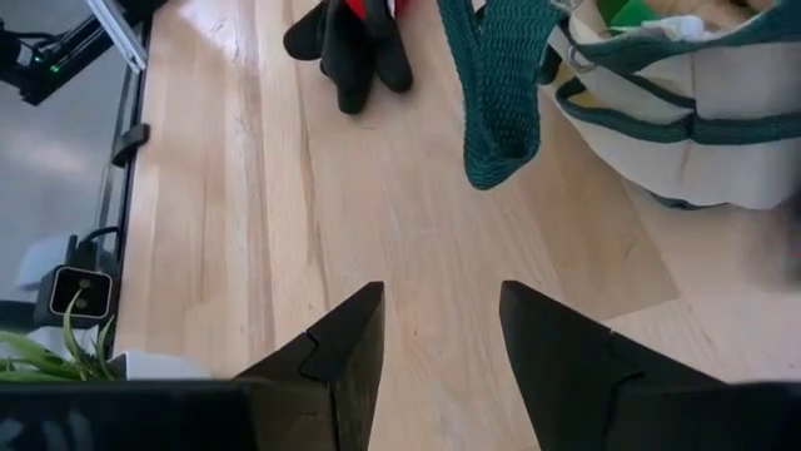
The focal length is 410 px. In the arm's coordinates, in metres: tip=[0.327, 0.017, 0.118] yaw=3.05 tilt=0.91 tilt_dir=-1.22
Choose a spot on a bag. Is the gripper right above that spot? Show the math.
Bag: at (680, 107)
Spot straight below the gripper: (539, 352)
Offset right in the image ≈ 0.068 m
Offset up in the image ≈ 0.049 m
Image right, in the arm's axes = (cos(yaw), sin(yaw)) = (cos(3.05), sin(3.05)) = (-0.996, 0.091)
Image up, in the arm's axes = (-sin(yaw), cos(yaw)) = (-0.091, -0.996)
Move = offset right × image right + offset up × image up = 0.068 × (-0.996, 0.091) + 0.049 × (-0.091, -0.996) = (-0.072, -0.043) m
Target = tip + move = (0.327, 0.017) + (-0.072, -0.043) = (0.255, -0.026) m
Length of the move = √((-0.072)² + (-0.043)²) = 0.084 m
Lined up (within 0.02 m)? 0.084 ≥ 0.02, so no
